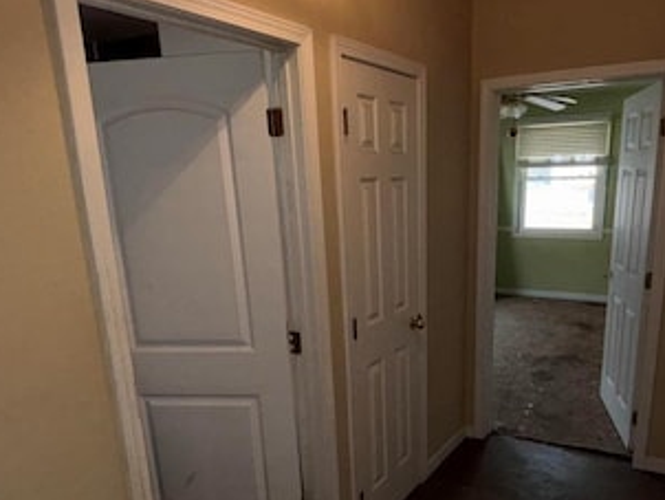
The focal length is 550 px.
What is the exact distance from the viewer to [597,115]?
21.2 feet

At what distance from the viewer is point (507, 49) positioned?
2840 mm

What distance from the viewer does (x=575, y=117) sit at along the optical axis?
660cm

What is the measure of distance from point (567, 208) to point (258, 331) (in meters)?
5.95

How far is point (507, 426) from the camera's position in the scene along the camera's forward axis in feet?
10.8

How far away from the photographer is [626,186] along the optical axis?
10.5ft

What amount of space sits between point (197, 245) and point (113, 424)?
78 centimetres

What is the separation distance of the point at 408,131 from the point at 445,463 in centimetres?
174

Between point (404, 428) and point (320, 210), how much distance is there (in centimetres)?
121

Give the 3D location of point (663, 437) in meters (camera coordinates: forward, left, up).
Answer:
(2.58, -1.73, -0.97)

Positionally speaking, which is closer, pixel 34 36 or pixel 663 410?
pixel 34 36

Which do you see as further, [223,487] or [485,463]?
[485,463]

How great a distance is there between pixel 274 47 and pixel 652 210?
77.4 inches

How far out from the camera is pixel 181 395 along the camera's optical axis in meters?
2.04

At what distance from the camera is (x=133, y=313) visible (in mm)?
2031

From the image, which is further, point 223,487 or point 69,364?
point 223,487

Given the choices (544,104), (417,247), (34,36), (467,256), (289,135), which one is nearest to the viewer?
(34,36)

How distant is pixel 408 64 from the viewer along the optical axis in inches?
93.6

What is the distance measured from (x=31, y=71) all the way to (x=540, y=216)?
6.74 metres

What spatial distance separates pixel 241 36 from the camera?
65.4 inches

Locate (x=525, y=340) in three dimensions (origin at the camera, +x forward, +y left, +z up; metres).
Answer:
(5.21, -1.92, -0.91)

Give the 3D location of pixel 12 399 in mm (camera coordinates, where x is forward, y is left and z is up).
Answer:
(1119, 613, -302)

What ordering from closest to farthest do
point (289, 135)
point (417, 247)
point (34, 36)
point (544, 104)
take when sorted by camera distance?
1. point (34, 36)
2. point (289, 135)
3. point (417, 247)
4. point (544, 104)
